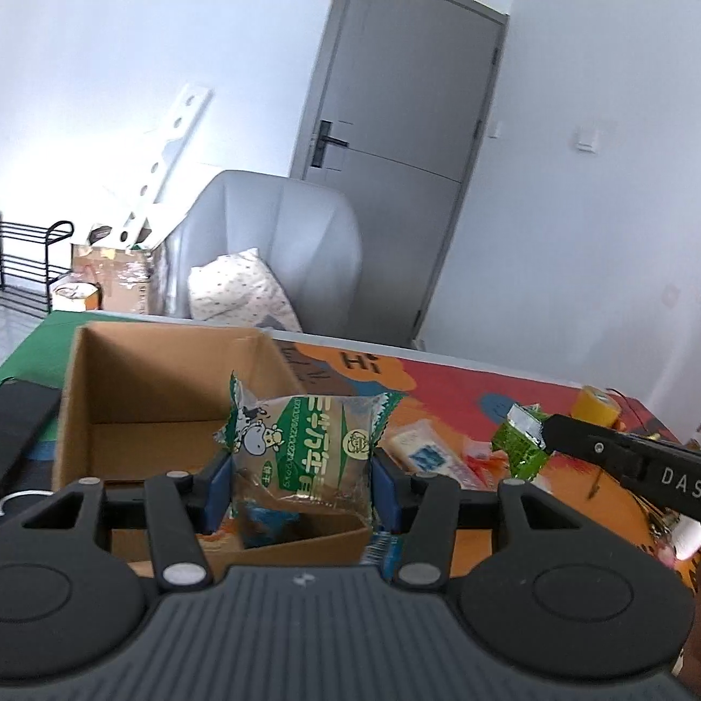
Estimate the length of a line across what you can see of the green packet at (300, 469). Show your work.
Actual size ≈ 3.9 cm
Opposite edges: (294, 510), (312, 396)
Size in pixels = √((312 - 294)² + (510 - 396)²) = 115 px
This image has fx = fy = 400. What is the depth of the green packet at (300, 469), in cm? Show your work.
Distance from the camera = focal length × actual size / size in pixels = 400 × 3.9 / 115 = 13.6 cm
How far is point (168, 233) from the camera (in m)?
1.725
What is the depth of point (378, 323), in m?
2.153
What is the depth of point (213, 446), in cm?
33.2
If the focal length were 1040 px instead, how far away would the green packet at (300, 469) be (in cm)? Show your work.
Distance from the camera = focal length × actual size / size in pixels = 1040 × 3.9 / 115 = 35.3 cm
